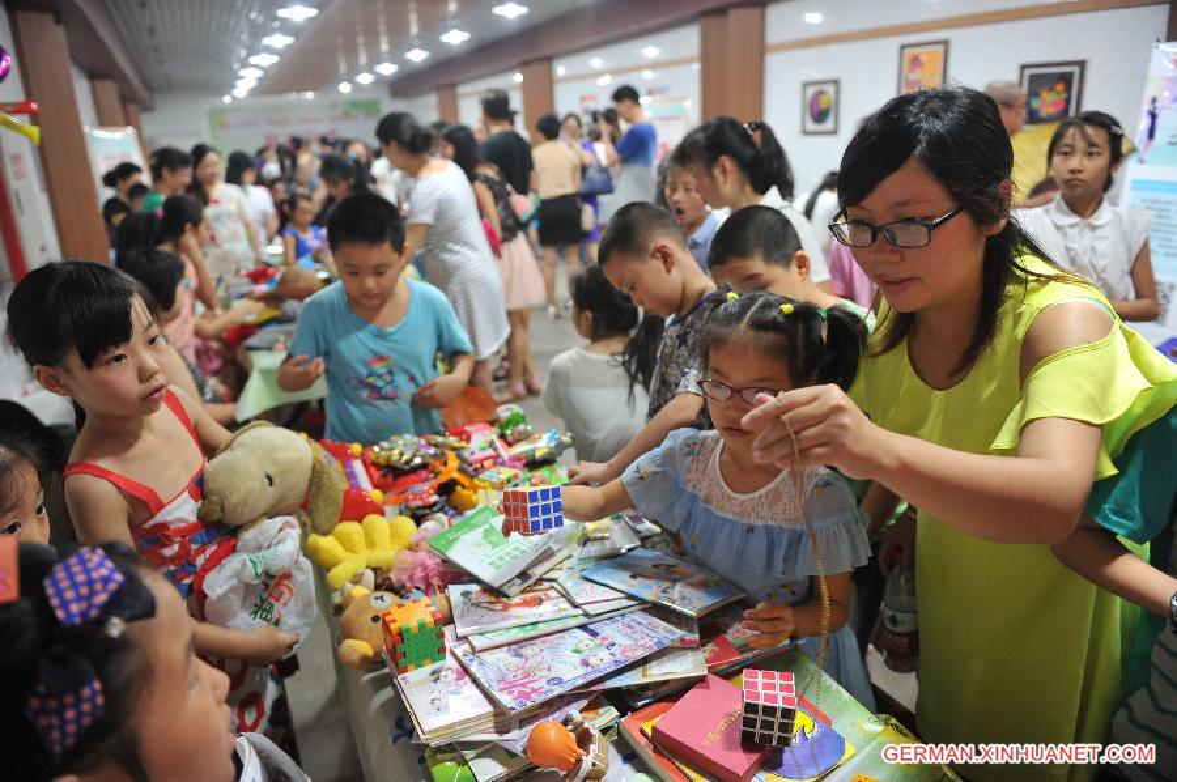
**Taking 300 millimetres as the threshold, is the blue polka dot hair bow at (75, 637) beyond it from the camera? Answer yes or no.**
Yes.

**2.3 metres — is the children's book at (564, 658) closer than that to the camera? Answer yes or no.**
Yes.

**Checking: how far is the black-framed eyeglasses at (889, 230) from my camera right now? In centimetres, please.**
Approximately 92.5 centimetres.

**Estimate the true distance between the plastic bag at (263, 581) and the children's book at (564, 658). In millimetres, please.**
Approximately 402 millimetres.

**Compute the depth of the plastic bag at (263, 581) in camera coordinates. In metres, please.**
Approximately 1.159 metres.

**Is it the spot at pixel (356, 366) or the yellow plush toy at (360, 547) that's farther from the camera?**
The spot at pixel (356, 366).

